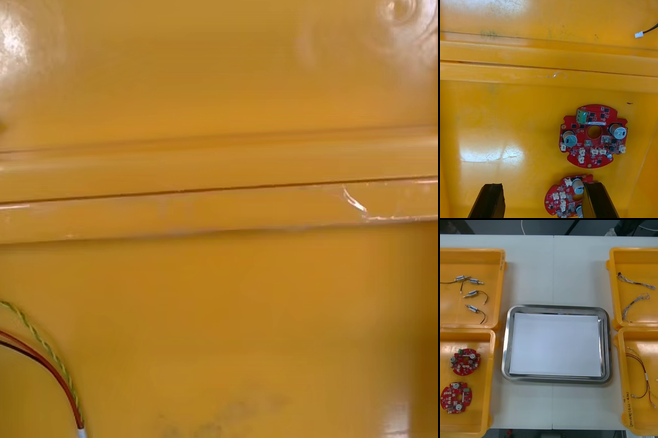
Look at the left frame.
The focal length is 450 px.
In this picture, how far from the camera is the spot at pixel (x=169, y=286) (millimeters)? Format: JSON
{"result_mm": 240}
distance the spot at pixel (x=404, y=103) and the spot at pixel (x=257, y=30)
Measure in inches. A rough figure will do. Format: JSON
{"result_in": 3}
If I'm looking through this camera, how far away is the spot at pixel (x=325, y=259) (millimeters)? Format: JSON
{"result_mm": 240}
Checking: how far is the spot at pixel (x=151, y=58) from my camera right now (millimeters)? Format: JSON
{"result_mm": 221}
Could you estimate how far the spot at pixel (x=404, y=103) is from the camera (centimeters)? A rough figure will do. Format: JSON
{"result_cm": 23}
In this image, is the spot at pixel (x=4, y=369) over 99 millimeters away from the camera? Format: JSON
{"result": true}
